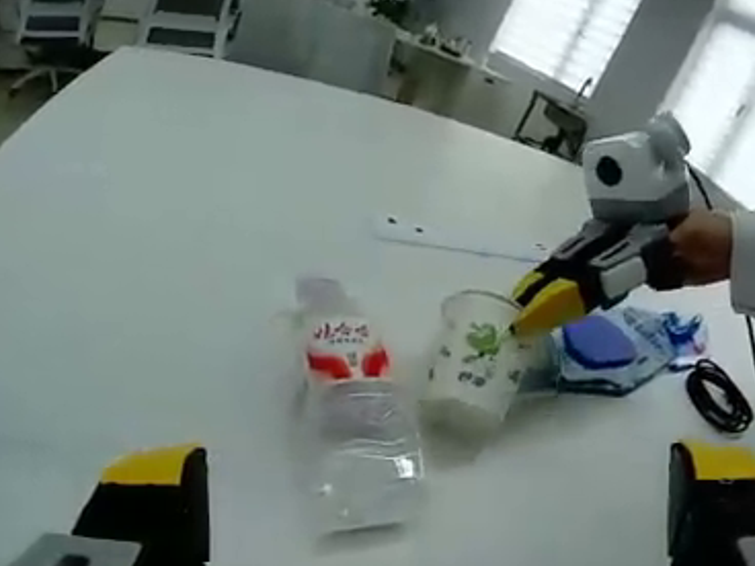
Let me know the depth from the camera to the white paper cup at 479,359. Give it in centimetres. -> The white paper cup at 479,359 appears at a camera distance of 27.2 centimetres.
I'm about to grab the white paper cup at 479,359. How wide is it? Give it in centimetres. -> The real width of the white paper cup at 479,359 is roughly 6.5 centimetres.
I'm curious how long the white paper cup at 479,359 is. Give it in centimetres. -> The physical length of the white paper cup at 479,359 comes to roughly 9.9 centimetres.
